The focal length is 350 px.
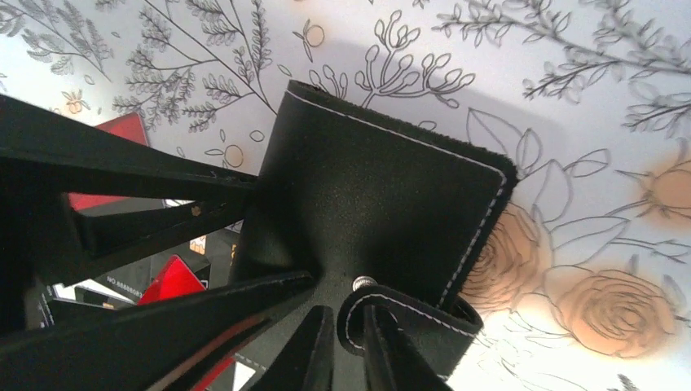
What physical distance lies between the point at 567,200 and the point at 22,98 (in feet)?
0.82

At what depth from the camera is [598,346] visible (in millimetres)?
103

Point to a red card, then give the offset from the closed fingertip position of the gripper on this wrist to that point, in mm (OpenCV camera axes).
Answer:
[173, 281], offset (-82, 4, 66)

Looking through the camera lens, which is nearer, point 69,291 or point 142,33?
point 142,33

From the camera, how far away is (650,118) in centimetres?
8.9

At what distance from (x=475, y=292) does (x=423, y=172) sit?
48 mm

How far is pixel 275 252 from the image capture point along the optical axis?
120mm

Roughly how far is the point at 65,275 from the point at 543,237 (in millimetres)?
150

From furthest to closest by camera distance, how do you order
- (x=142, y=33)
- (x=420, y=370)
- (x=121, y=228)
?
(x=142, y=33) > (x=121, y=228) > (x=420, y=370)

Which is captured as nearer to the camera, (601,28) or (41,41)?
(601,28)

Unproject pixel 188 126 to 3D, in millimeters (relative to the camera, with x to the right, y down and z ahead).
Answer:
(-65, -30, 144)

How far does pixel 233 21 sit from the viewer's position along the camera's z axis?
0.13 metres

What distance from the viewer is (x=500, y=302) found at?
0.11 m

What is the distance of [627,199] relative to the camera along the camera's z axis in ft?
0.31

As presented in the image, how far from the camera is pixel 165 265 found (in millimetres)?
164

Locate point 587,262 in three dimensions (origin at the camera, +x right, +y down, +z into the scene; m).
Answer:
(0.070, 0.019, 0.100)

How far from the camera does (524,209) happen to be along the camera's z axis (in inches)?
4.09

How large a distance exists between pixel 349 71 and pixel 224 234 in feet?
0.28

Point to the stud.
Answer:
(363, 282)
